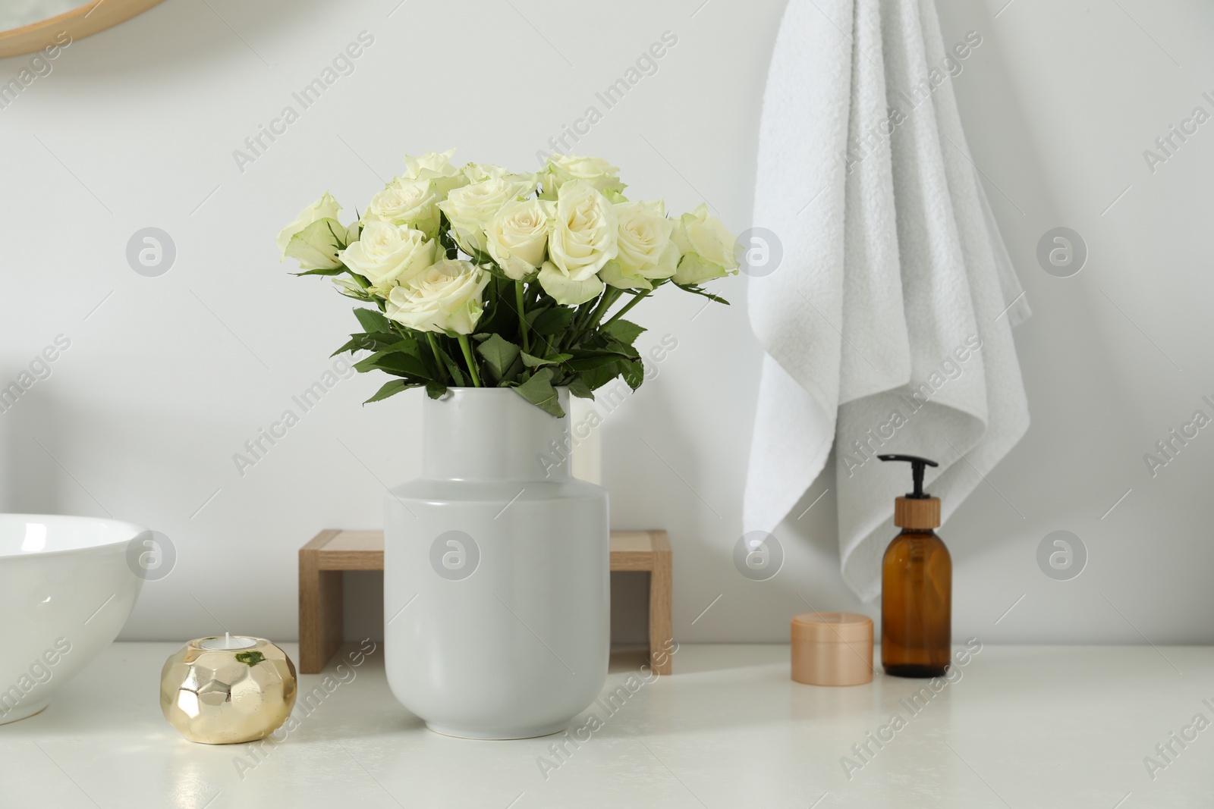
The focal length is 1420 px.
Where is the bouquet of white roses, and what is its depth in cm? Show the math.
Pixel: (504, 274)
Edges: (300, 274), (734, 271)
Size in the image = √((734 − 300)² + (274 − 271)²) = 434 px
True size ≈ 29.3 cm
Depth = focal length × true size / size in the image = 1420 × 29.3 / 434 = 95.9 cm
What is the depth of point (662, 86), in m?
1.24
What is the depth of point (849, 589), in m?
1.25
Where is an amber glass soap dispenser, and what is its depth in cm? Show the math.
Pixel: (916, 586)
Edges: (912, 455), (916, 675)
Size in the image = √((916 − 912)² + (675 − 455)²) = 220 px
True size ≈ 17.6 cm
Depth = focal length × true size / size in the image = 1420 × 17.6 / 220 = 113.6 cm
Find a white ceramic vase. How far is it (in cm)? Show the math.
Pixel: (495, 572)
Edges: (491, 388), (501, 738)
Size in the image = √((501 − 491)² + (738 − 388)²) = 350 px
True size ≈ 23.9 cm
Depth = focal length × true size / size in the image = 1420 × 23.9 / 350 = 97.0 cm
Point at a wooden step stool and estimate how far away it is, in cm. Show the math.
Pixel: (369, 558)
Edges: (300, 591), (671, 584)
Size in the image = √((671 − 300)² + (591 − 584)²) = 371 px
True size ≈ 29.9 cm
Depth = focal length × true size / size in the image = 1420 × 29.9 / 371 = 114.4 cm
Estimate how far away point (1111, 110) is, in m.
1.24
